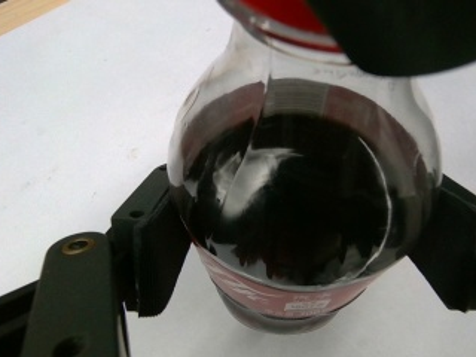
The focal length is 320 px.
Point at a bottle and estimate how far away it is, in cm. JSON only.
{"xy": [305, 153], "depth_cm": 6.4}
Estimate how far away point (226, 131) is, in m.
0.068
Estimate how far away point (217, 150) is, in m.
0.070
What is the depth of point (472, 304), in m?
0.078
